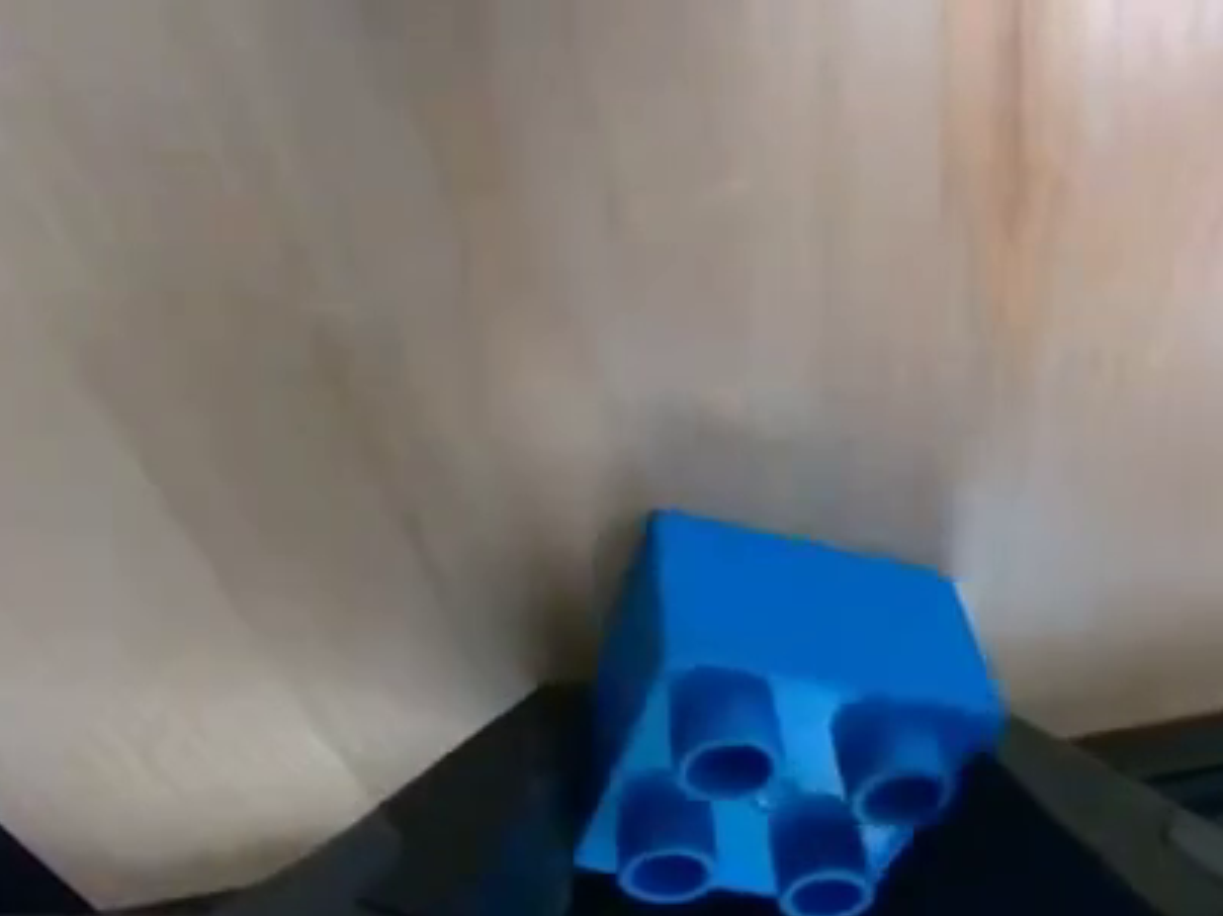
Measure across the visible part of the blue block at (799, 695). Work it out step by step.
Real size ~ 3.5 cm
Edges: (755, 894), (832, 550)
Size in pixels = sqrt((832 - 755)**2 + (894 - 550)**2) = 353 px
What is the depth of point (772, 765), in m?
0.08
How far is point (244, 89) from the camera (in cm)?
6.6
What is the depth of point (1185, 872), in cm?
6.5
